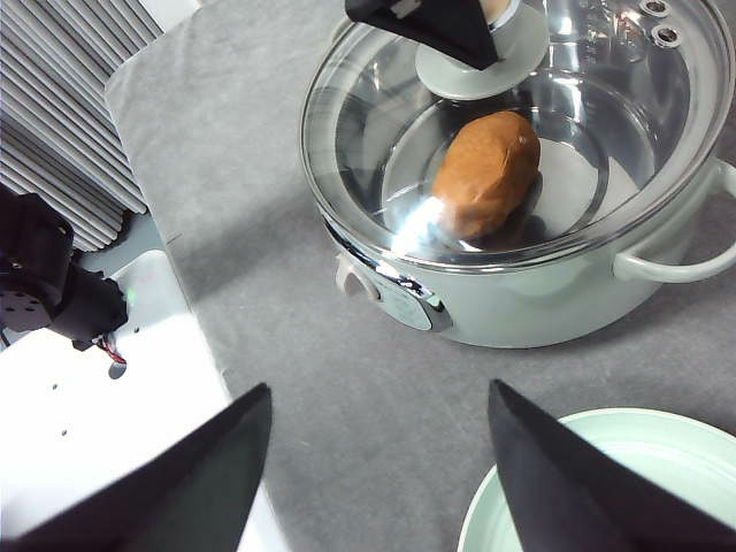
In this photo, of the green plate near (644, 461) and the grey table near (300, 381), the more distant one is the grey table.
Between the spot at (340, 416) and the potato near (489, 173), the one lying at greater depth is the spot at (340, 416).
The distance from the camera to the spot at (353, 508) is 358mm.
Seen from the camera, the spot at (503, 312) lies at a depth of 294mm.
